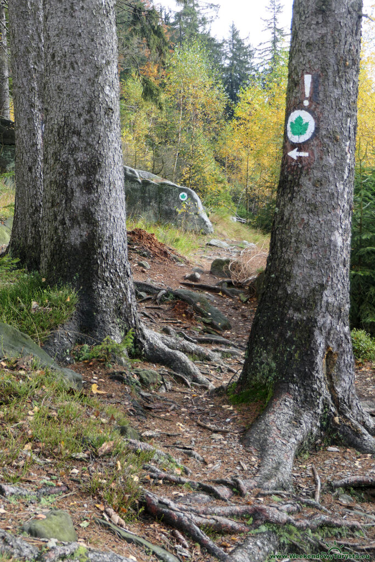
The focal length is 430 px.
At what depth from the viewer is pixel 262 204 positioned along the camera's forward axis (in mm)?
23219

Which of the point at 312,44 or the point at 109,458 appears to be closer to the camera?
the point at 109,458

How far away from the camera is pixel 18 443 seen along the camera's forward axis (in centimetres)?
255

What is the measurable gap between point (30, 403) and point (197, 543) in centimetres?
143

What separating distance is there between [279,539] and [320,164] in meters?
2.73

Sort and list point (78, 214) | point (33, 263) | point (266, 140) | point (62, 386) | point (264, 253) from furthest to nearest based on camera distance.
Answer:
point (266, 140), point (264, 253), point (33, 263), point (78, 214), point (62, 386)

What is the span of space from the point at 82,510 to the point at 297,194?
2772 mm

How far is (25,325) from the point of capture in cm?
409

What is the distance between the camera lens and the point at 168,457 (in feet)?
10.5

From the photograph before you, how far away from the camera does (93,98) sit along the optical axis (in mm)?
4242

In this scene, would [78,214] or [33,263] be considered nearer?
[78,214]

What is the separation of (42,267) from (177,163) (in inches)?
690

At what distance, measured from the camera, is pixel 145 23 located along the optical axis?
8320 millimetres

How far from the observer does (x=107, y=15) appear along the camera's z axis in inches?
171

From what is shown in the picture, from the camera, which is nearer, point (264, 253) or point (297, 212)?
point (297, 212)

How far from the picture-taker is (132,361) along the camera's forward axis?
14.7ft

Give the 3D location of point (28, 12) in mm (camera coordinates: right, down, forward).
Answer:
(-2207, -3725, 5949)

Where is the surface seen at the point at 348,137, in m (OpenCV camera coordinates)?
(1.34, -1.20, 3.59)

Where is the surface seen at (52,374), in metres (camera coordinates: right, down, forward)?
(-1.07, 0.74, 3.41)

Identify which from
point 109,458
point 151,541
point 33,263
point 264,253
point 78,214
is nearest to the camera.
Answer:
point 151,541

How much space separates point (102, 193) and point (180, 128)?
17925mm

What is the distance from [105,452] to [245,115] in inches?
872

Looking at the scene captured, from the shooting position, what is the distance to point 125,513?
7.84 feet
